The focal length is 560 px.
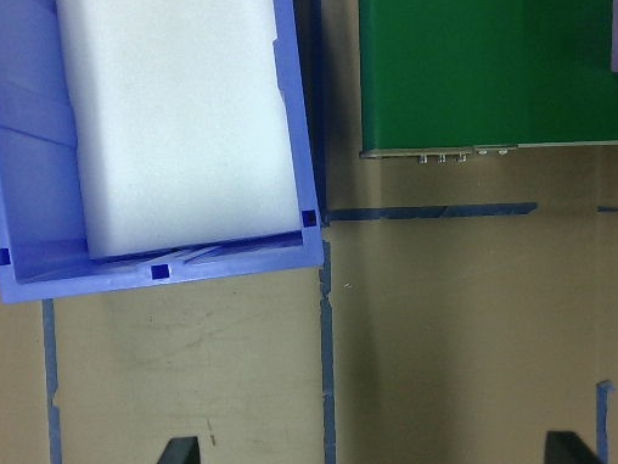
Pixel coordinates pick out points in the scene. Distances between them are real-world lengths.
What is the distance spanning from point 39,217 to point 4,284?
0.192 feet

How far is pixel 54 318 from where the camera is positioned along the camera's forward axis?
0.506m

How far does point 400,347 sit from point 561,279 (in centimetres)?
15.3

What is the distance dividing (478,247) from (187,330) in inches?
10.49

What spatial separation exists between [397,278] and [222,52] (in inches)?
9.38

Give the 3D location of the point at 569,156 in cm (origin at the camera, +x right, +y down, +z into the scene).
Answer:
(22.5, -6.5, 48.1)

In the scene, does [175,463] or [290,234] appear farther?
[290,234]

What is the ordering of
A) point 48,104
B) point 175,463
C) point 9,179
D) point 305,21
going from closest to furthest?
point 175,463
point 9,179
point 48,104
point 305,21

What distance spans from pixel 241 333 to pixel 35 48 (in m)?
0.277

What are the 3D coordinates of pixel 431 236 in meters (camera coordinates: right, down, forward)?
(0.107, 0.004, 0.489)

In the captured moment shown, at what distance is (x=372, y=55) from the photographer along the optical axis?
0.413m

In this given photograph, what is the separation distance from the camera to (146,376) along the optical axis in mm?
505

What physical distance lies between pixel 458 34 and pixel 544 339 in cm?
27.0

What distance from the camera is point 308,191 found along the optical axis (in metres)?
0.360

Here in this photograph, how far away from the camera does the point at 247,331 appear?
19.66 inches

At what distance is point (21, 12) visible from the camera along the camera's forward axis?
0.414m

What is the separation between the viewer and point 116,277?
365mm

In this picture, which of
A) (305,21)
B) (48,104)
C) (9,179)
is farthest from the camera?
(305,21)

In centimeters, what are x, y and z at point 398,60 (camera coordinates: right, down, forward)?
(6.5, -12.5, 41.2)

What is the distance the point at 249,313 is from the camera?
498 mm

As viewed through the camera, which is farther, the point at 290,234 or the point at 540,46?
the point at 290,234

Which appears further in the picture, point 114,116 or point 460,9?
point 114,116

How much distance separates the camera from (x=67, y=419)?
510 mm
